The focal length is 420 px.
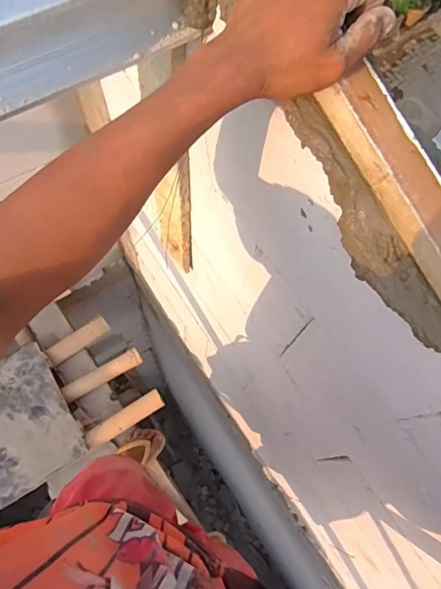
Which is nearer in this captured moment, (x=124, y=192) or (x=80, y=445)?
(x=124, y=192)

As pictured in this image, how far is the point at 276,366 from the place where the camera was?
2.298ft

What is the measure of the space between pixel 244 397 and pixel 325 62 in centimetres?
88.8

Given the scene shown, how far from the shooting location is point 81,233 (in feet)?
0.908

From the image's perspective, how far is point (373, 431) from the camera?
0.519 meters

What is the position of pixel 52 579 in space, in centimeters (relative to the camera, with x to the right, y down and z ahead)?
(-10.4, 17.6, 26.0)

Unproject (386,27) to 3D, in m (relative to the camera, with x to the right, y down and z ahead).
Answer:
(0.110, -0.177, 0.277)

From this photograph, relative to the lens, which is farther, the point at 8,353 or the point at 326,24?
the point at 8,353

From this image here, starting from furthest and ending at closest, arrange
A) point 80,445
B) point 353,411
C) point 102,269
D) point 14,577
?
point 102,269
point 80,445
point 353,411
point 14,577

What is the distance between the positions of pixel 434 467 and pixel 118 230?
1.271ft

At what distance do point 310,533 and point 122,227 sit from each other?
4.341 feet

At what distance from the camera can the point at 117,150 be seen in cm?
27.3

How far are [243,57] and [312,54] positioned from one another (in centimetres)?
4.4

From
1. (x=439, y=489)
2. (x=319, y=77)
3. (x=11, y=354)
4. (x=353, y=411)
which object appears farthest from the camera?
(x=11, y=354)

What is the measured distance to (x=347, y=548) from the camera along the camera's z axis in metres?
0.957

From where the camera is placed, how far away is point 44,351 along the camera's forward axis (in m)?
1.400

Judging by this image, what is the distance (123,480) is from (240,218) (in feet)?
1.419

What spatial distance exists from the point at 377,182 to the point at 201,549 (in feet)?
1.505

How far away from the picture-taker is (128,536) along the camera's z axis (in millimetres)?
387

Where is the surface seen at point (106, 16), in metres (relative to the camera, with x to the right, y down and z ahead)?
(-0.097, -0.236, 0.356)

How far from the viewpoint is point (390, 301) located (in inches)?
12.70

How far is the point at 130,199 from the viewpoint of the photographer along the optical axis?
0.290m
